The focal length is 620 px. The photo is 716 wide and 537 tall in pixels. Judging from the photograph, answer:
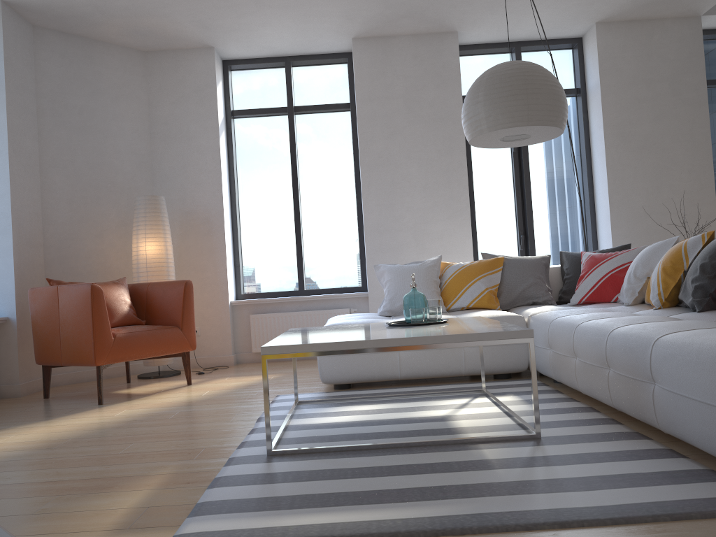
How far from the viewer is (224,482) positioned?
214cm

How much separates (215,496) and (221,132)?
449cm

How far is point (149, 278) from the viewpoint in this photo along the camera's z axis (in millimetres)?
5206

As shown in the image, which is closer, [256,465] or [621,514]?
[621,514]

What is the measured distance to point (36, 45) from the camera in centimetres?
516

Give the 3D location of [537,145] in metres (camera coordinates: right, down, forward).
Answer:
(1.82, -1.25, 6.28)

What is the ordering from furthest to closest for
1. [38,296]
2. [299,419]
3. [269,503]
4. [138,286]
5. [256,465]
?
[138,286]
[38,296]
[299,419]
[256,465]
[269,503]

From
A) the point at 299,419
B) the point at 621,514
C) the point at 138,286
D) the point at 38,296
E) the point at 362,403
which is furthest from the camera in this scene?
the point at 138,286

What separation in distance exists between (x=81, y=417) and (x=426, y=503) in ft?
8.39

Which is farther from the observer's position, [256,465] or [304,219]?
[304,219]

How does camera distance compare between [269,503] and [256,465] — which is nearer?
[269,503]

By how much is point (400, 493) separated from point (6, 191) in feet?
13.5

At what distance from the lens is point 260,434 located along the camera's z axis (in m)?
2.84

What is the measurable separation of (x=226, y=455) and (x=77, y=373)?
321 centimetres

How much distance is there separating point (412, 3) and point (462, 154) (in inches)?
55.4

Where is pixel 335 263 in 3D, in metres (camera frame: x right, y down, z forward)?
(-0.22, -0.05, 6.25)

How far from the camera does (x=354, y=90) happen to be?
6161 millimetres

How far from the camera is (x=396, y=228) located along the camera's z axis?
5.79 metres

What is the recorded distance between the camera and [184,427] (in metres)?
3.16

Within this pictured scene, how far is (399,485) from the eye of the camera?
1.99 metres

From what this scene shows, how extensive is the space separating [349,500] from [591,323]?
5.44 feet

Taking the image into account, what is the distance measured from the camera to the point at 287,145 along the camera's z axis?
6287mm

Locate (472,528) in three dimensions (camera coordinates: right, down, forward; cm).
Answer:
(30, 68, 162)
